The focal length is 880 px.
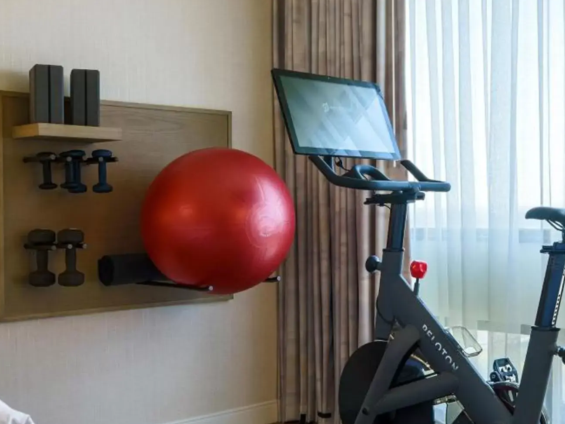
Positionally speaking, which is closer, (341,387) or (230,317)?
(341,387)

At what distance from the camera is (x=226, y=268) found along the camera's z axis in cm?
346

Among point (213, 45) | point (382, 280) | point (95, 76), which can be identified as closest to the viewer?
point (382, 280)

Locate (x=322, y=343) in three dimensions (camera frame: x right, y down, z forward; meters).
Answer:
(0.20, 0.63, 4.29)

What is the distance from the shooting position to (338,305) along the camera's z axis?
13.7 feet

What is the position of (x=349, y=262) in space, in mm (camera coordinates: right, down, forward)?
(315, 235, 4130)

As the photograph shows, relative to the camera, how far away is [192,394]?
14.0ft

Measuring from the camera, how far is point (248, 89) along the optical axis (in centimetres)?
450

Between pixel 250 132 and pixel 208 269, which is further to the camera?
pixel 250 132

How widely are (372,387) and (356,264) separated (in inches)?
44.0

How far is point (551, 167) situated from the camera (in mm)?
3430

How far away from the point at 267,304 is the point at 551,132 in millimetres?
1792

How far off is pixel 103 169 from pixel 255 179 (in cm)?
66

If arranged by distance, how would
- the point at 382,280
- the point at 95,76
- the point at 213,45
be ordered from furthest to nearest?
the point at 213,45, the point at 95,76, the point at 382,280

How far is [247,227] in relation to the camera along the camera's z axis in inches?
135

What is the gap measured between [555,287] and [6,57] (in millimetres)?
2413

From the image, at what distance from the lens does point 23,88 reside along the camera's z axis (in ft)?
12.4

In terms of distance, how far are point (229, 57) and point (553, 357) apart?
239 centimetres

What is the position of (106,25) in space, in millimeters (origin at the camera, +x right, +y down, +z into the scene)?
(-755, -812, 4029)

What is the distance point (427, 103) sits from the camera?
3.98 meters

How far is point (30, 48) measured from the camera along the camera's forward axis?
3812mm

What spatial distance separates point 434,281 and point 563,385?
0.78 m

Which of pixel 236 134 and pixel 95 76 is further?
pixel 236 134
